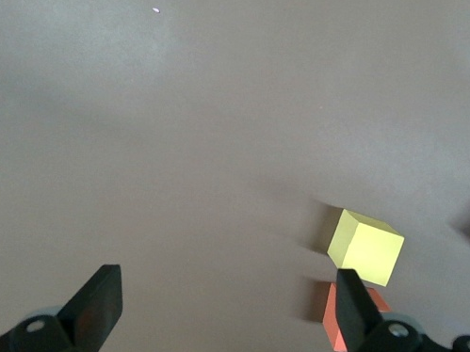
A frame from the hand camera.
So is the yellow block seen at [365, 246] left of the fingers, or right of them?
Right.

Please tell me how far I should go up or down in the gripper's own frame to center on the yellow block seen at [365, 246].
Down 73 millimeters.

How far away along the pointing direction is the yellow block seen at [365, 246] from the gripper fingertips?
About 253 millimeters.

